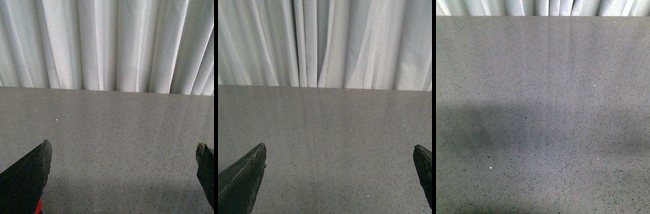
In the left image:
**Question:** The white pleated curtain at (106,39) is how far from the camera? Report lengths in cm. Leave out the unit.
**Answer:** 62.7

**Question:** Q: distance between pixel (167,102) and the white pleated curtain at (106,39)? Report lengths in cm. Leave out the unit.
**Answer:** 31.2

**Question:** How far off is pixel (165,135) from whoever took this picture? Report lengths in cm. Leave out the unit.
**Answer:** 48.6

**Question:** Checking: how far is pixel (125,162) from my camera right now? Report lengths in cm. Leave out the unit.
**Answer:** 40.1

